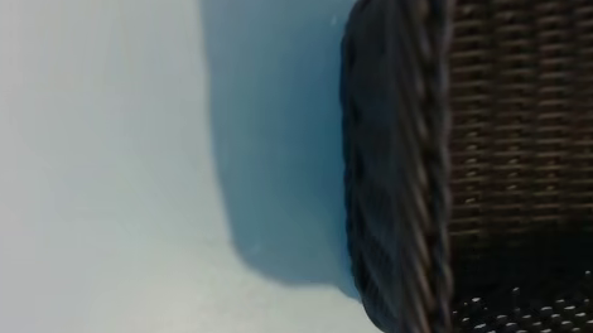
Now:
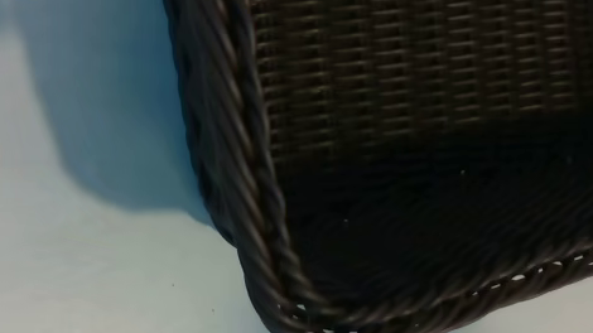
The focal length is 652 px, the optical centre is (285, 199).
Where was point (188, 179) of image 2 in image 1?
[341, 258]
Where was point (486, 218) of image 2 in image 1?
out of view
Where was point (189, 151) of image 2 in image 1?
[346, 235]
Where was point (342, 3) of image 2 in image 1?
[510, 95]
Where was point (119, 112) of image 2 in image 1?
[288, 201]
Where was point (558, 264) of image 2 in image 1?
out of view
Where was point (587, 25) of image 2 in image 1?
out of view
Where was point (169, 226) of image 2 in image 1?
[320, 300]
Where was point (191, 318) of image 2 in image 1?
out of view
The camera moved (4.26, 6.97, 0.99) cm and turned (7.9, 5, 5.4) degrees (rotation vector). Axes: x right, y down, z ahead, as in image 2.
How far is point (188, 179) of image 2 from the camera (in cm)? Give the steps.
Match in image 1: (341, 258)
Lens distortion: small
Corrected for the turn = (341, 258) rotated by (-7.9, -5, -5.4) degrees = (294, 347)
Shift in y = 347 - 179 = 168 px
Pixels from centre = 347 - 199 = 148 px
Depth = (focal length * move down - pixels from centre * move ahead) / shift = (652 * 6.97 - 148 * 0.99) / 168 = (4544.44 - 146.52) / 168 = 4397.92 / 168 = 26.2 cm
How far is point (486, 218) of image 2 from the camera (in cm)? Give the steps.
Match in image 1: out of view, so can't triangulate
Depth by eye ≈ 26.2 cm
